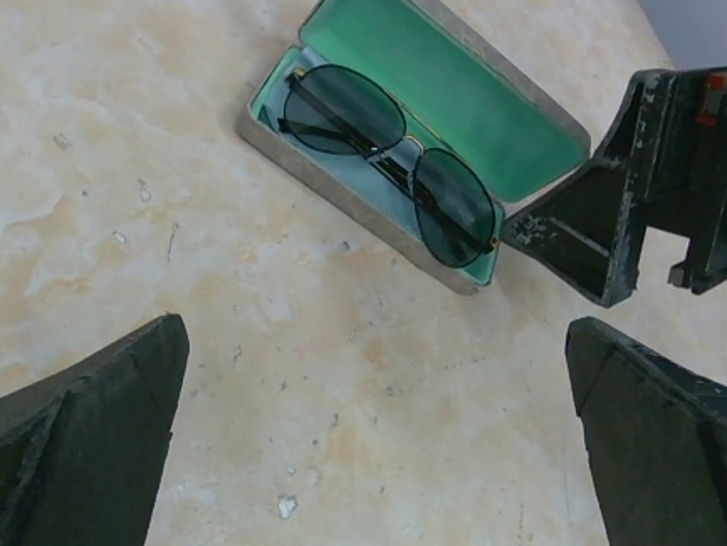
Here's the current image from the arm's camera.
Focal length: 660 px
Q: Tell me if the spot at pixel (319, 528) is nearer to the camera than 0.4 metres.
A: Yes
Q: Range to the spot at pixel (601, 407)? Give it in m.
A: 0.127 metres
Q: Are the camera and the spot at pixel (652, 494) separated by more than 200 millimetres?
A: No
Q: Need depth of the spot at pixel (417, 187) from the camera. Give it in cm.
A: 36.0 centimetres
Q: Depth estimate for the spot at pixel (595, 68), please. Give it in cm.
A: 56.7 centimetres
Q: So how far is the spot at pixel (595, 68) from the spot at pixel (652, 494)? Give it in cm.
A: 53.5 centimetres
